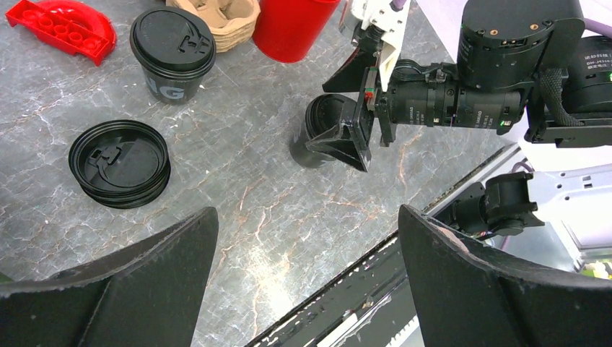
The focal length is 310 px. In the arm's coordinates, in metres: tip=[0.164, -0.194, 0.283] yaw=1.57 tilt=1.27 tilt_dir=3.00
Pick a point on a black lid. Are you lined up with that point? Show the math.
Black lid: at (117, 157)
Spot straight below the gripper: (218, 262)
Offset right in the picture ~ -0.123 m
Offset up in the picture ~ 0.104 m
Picture right, in the arm's axes = (cos(yaw), sin(yaw)) = (cos(1.57), sin(1.57)) = (0.001, 1.000)
Picture up, in the arm's axes = (-sin(yaw), cos(yaw)) = (-1.000, 0.001)
Move = offset right * picture right + offset up * picture up = -0.123 * (0.001, 1.000) + 0.104 * (-1.000, 0.001) = (-0.104, -0.123) m
Target = tip + move = (0.164, -0.194) + (-0.104, -0.123) = (0.060, -0.317) m
Length of the move = sqrt((-0.104)**2 + (-0.123)**2) = 0.161 m
Lined up (within 0.02 m)? 0.161 >= 0.02, so no
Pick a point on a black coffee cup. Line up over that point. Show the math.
Black coffee cup: at (172, 45)
Spot straight below the gripper: (218, 262)
Offset right in the picture ~ -0.085 m
Offset up in the picture ~ 0.217 m
Picture right, in the arm's axes = (cos(yaw), sin(yaw)) = (cos(1.57), sin(1.57)) = (0.001, 1.000)
Picture up, in the arm's axes = (-sin(yaw), cos(yaw)) = (-1.000, 0.001)
Move = offset right * picture right + offset up * picture up = -0.085 * (0.001, 1.000) + 0.217 * (-1.000, 0.001) = (-0.217, -0.085) m
Target = tip + move = (0.164, -0.194) + (-0.217, -0.085) = (-0.053, -0.279) m
Length of the move = sqrt((-0.217)**2 + (-0.085)**2) = 0.233 m
Lined up before the move (within 0.02 m)? 0.233 >= 0.02, so no
